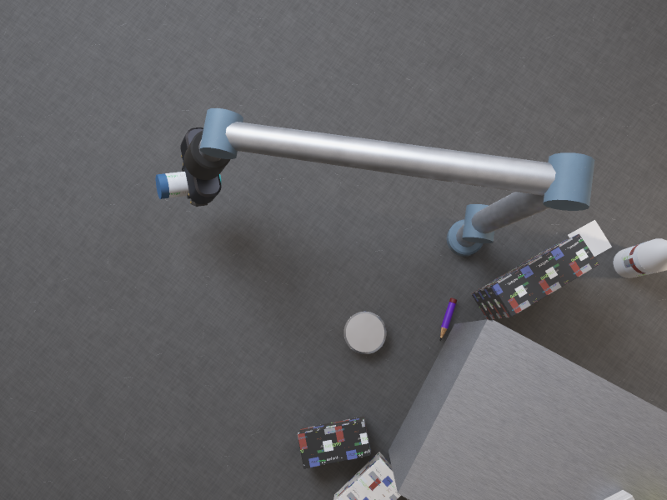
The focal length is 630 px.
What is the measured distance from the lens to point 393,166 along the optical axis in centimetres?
84.6

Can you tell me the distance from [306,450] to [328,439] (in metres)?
0.046

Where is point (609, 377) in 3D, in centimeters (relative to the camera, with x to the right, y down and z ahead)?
(55.0, 25.3, 126.1)

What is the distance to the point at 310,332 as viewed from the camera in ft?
4.267

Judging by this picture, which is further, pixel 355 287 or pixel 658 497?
pixel 355 287

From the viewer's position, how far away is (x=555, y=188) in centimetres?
77.6

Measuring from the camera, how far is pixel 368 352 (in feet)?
4.124

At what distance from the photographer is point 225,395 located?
129.1 centimetres

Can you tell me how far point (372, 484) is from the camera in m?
1.190

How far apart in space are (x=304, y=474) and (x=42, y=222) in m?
0.768

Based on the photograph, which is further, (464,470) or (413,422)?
(413,422)

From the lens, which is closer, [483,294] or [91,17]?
[483,294]

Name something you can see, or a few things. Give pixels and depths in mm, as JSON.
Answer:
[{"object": "box", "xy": [333, 442], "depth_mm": 1199}, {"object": "can", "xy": [364, 332], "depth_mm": 1261}, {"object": "tile", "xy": [593, 237], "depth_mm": 1298}]

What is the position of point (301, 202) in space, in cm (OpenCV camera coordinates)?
(-6.8, -9.9, 133.8)

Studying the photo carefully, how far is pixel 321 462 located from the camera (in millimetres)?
1195

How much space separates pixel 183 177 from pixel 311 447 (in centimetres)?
56.0

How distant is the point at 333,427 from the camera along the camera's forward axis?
1.203m

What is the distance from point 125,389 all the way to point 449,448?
2.316 feet
